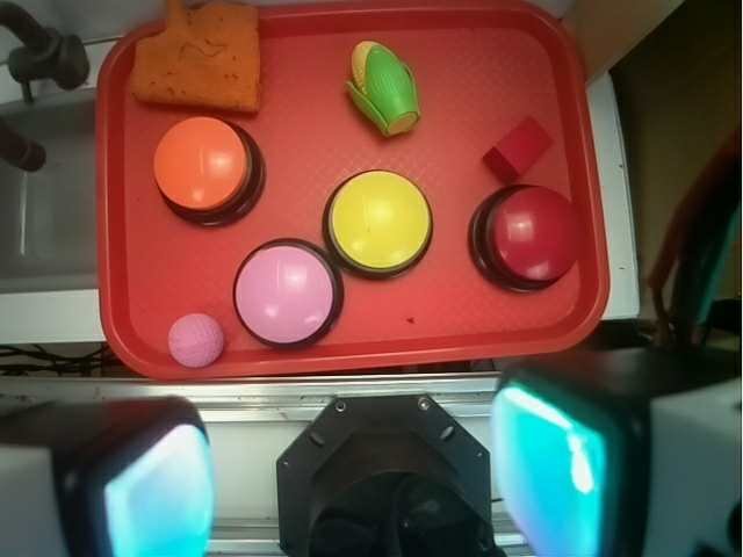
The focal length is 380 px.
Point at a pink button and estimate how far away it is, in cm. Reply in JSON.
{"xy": [285, 291], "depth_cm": 27.4}
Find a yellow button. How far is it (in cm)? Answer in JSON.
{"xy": [379, 221], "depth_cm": 27.4}
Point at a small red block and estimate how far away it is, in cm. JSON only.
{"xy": [517, 149], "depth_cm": 30.2}
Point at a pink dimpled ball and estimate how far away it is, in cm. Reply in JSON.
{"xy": [196, 341], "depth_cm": 27.8}
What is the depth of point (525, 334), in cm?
30.7
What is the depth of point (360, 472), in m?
0.206
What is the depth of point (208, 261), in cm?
30.6
